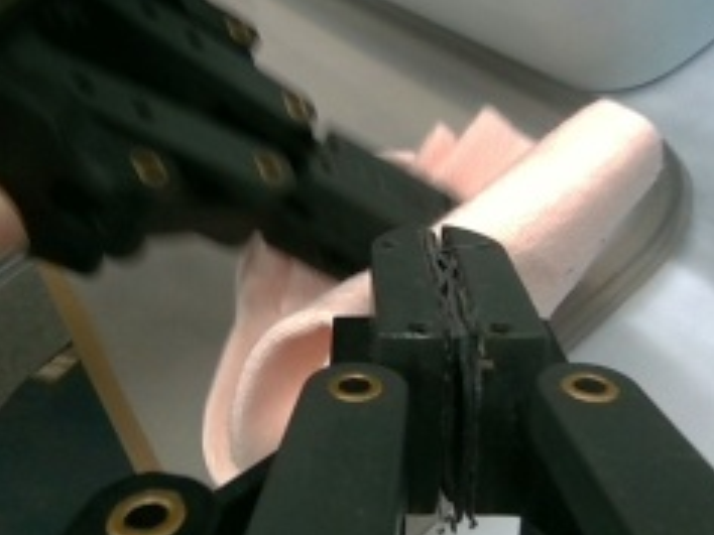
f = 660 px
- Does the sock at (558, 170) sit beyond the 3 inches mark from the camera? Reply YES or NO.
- YES
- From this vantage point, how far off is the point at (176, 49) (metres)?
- approximately 0.127 metres
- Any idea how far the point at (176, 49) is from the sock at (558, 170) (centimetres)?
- approximately 7.6 centimetres
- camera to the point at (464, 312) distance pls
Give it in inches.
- approximately 3.1 inches
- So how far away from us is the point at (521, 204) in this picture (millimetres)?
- approximately 102 millimetres
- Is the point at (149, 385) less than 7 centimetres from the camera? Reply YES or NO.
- NO
